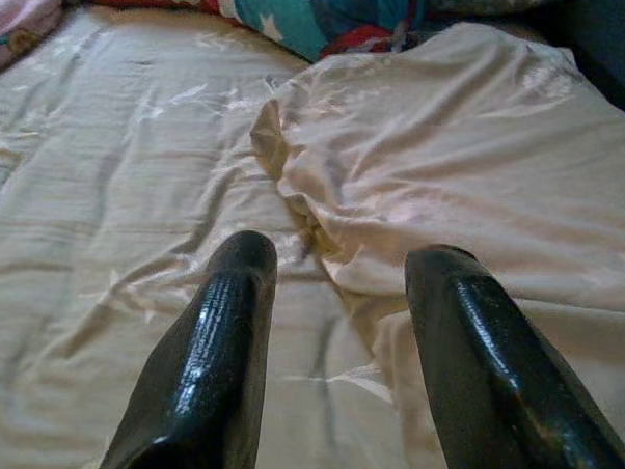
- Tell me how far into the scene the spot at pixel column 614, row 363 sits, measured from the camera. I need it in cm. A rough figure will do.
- Approximately 26 cm
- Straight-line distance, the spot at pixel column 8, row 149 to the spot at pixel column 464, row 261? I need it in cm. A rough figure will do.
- Approximately 71 cm
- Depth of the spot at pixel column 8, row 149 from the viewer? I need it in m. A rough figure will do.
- Approximately 0.61 m
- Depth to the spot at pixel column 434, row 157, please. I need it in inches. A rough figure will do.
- Approximately 17 in
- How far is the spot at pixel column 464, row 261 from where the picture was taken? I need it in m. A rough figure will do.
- Approximately 0.09 m
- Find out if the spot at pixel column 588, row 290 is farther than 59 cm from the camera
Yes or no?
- No
